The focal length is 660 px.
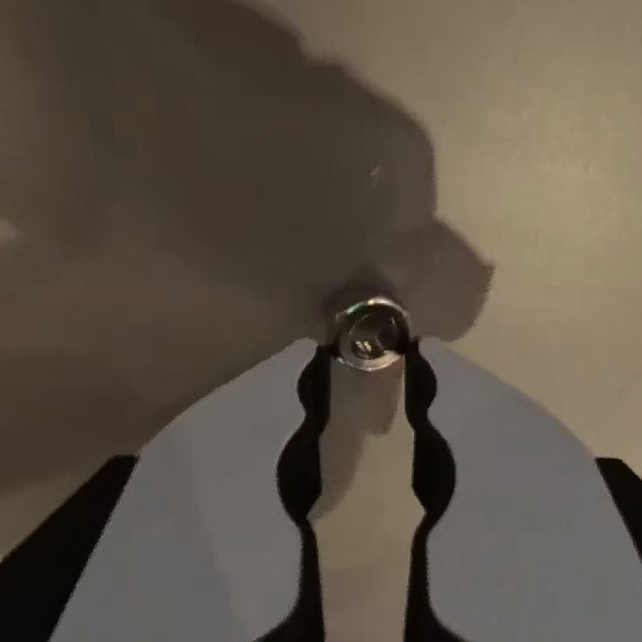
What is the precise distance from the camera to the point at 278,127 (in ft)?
0.429

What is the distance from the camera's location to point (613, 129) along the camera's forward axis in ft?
0.423

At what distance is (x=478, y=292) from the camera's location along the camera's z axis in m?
0.146

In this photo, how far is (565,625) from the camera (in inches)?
2.57

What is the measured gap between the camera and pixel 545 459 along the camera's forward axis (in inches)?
3.56

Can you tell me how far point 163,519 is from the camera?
83mm
